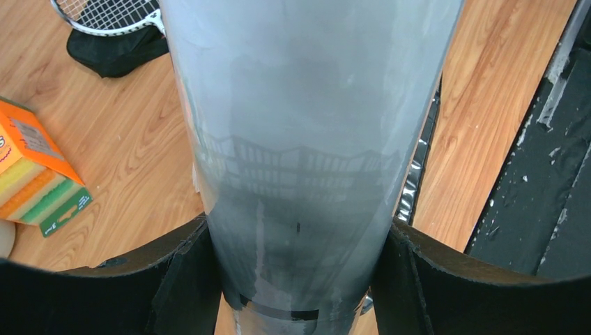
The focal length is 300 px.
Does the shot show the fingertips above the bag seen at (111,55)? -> No
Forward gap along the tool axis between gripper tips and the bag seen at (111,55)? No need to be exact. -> 26 cm
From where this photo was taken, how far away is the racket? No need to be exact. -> 38 cm
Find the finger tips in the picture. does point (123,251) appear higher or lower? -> Lower
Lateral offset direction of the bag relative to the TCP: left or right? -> Left
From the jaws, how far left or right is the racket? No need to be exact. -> Left: 25 cm
